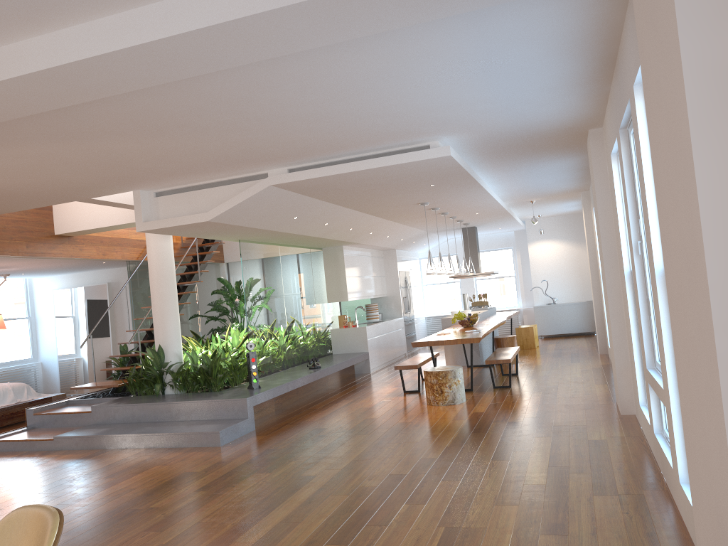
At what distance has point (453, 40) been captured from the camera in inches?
137

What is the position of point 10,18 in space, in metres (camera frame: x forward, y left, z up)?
(2.93, 1.64, 1.18)

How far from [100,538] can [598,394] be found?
17.2 ft

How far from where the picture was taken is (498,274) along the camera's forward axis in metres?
15.4

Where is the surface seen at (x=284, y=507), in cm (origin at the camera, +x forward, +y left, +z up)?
(421, 53, -156)

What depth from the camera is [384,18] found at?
2.93 meters

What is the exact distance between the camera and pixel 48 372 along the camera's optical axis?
12557 mm

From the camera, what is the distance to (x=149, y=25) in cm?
293

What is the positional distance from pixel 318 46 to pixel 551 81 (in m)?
1.96

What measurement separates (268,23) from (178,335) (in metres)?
5.85

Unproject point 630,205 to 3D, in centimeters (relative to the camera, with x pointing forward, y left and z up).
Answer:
(440, -186, 47)

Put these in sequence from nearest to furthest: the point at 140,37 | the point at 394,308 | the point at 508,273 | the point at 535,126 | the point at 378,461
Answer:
1. the point at 140,37
2. the point at 378,461
3. the point at 535,126
4. the point at 394,308
5. the point at 508,273

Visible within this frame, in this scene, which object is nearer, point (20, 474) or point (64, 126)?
point (64, 126)

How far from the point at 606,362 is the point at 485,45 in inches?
274

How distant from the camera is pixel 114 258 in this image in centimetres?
950

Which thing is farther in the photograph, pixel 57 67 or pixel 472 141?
pixel 472 141

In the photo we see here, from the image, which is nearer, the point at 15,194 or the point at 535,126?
the point at 535,126

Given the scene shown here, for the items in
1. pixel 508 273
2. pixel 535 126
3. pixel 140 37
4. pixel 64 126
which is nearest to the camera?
pixel 140 37

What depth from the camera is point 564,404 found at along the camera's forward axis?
6.62 metres

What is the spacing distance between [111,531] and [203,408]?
2.95 m

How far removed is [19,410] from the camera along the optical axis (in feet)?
30.0

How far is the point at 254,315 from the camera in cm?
862

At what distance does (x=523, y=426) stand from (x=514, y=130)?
2719mm
